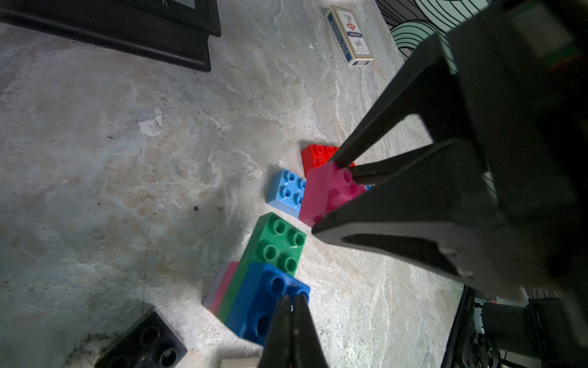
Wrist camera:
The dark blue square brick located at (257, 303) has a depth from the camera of 10 centimetres.
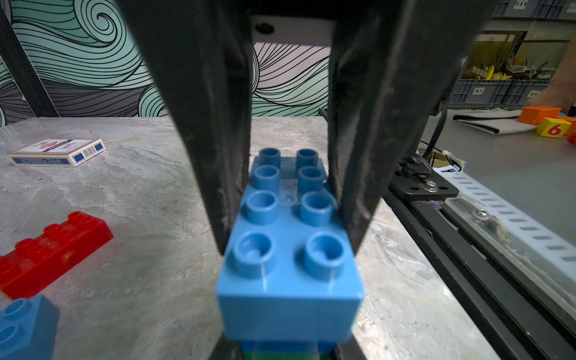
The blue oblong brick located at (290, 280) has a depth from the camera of 5 centimetres.
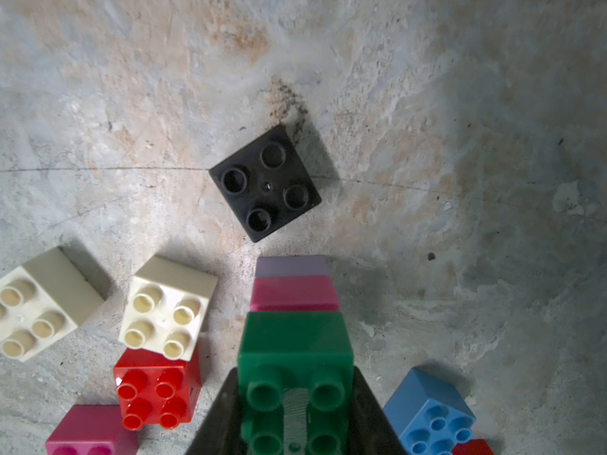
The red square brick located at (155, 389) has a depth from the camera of 12 centimetres.
